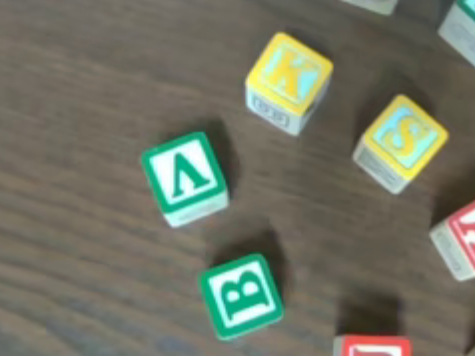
What's the cube located at (286, 87)'s width?
A) 7 cm
B) 3 cm
B) 3 cm
What's the yellow block located at (406, 137)'s width?
A) 27 cm
B) 6 cm
C) 13 cm
D) 3 cm
D) 3 cm
Looking at this photo, what's the depth of the yellow block located at (406, 137)?
A) 29 cm
B) 109 cm
C) 57 cm
A) 29 cm
